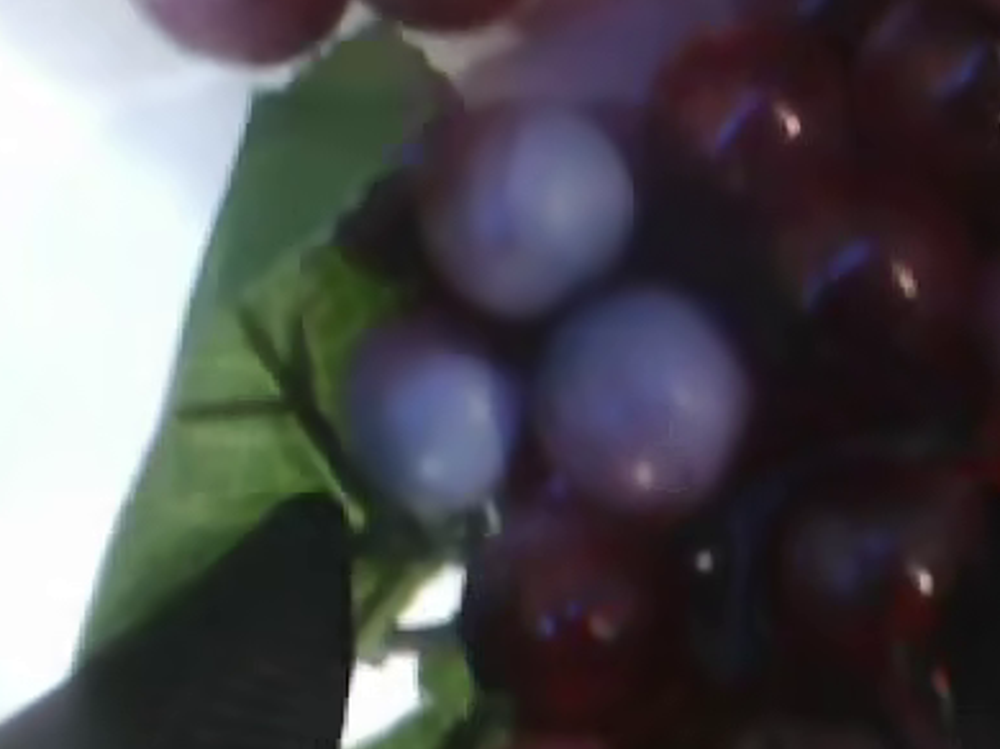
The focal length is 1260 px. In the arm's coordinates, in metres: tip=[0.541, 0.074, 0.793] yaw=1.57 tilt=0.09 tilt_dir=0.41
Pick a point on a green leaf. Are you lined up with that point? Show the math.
Green leaf: pixel (283, 339)
Spot straight below the gripper: (653, 577)
Gap right in the picture ≈ -0.032 m
Gap up in the picture ≈ 0.027 m
Picture right, in the arm's axes = (cos(yaw), sin(yaw)) = (cos(1.57), sin(1.57)) = (0.001, 1.000)
Picture up, in the arm's axes = (-sin(yaw), cos(yaw)) = (-1.000, 0.001)
Move = gap right × picture right + gap up × picture up = -0.032 × (0.001, 1.000) + 0.027 × (-1.000, 0.001) = (-0.027, -0.032) m
New position = tip + move = (0.541, 0.074) + (-0.027, -0.032) = (0.514, 0.042) m
Length of the move = √((-0.027)² + (-0.032)²) = 0.042 m
Lined up (within 0.02 m)? 0.042 ≥ 0.02, so no
